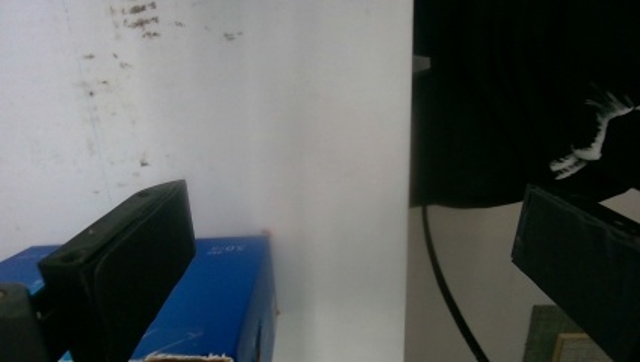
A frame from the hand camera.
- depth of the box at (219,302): 22.8 centimetres
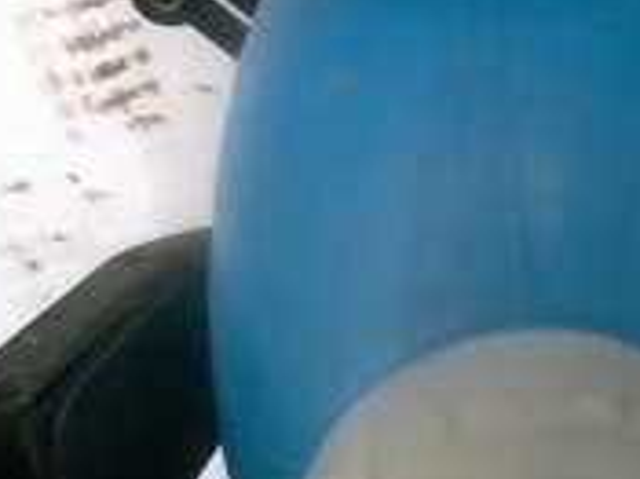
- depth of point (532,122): 6.7 centimetres
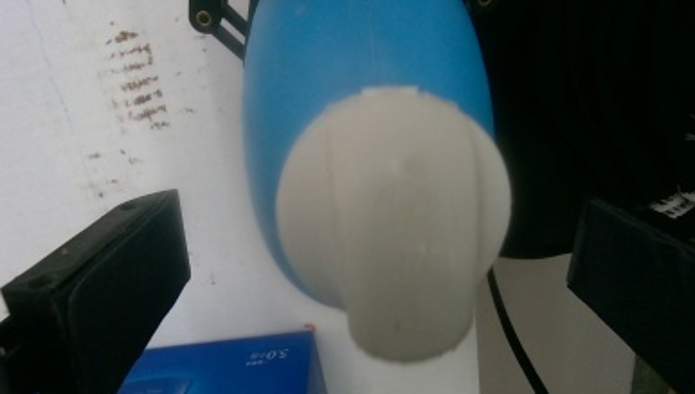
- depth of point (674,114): 34.4 centimetres
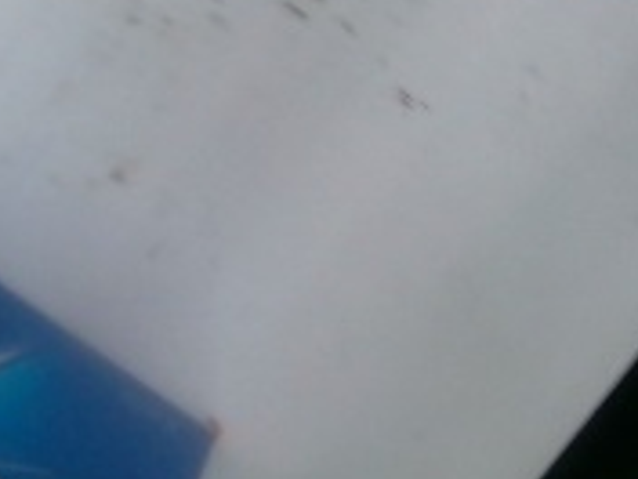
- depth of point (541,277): 39.7 centimetres
